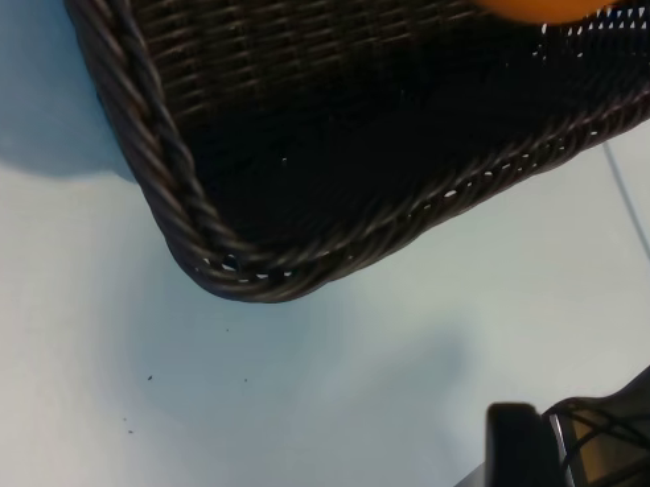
### which one is more distant the surface at (0, 189) or the surface at (157, 329)
the surface at (157, 329)

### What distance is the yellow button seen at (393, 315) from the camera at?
no yellow button visible

### Which is closest to the camera between the surface at (470, 383) and the surface at (617, 252)?
the surface at (470, 383)

### Give the pixel coordinates of the basket.
(192, 225)

